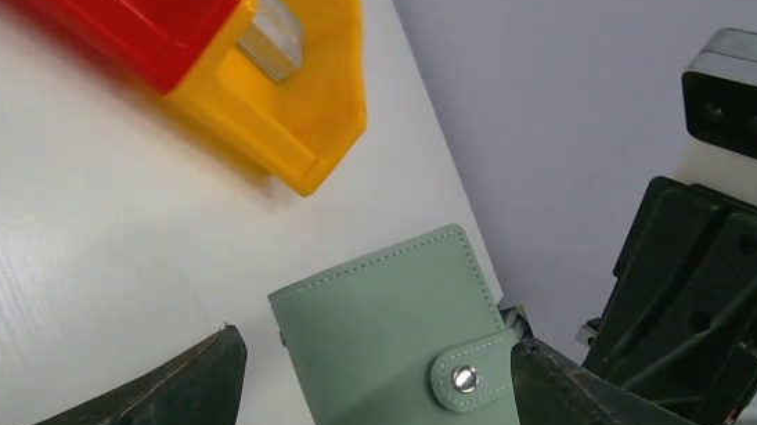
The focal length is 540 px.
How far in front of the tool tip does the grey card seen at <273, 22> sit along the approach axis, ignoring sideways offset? That'd be 33.7 centimetres.
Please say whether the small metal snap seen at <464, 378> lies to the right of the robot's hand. Yep.
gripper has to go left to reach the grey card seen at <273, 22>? Yep.
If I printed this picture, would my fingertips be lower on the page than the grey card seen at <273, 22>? Yep.
